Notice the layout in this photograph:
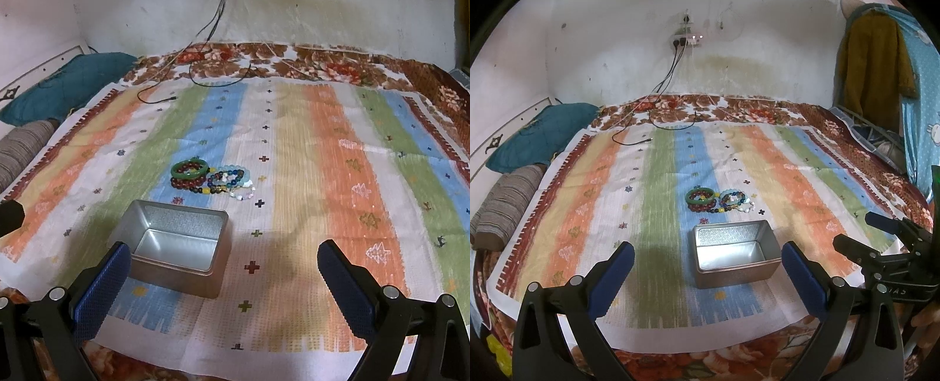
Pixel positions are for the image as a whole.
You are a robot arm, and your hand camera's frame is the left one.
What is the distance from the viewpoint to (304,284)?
27.1cm

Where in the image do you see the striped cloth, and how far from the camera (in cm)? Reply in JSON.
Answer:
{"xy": [304, 168], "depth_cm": 43.2}

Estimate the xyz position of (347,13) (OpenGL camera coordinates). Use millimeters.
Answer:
(516, 786, -736)

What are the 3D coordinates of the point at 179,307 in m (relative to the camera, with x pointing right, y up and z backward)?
(-0.067, -0.146, -0.259)

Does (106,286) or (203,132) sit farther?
(203,132)

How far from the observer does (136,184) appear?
0.432m

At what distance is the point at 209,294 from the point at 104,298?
0.207 metres

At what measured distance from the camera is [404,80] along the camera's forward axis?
0.714 meters

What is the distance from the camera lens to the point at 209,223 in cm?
31.3

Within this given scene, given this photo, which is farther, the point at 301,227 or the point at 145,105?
the point at 145,105

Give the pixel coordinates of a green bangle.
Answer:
[189,168]

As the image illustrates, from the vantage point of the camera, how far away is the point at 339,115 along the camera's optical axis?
23.07 inches

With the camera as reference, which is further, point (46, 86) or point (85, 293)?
point (46, 86)

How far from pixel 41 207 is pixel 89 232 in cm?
18.4

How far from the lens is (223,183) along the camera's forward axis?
0.420 meters

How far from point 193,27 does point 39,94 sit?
2.557 ft

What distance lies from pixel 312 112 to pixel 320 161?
0.217m

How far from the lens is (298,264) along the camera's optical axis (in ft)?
0.965

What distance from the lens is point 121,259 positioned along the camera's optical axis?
3.81 inches
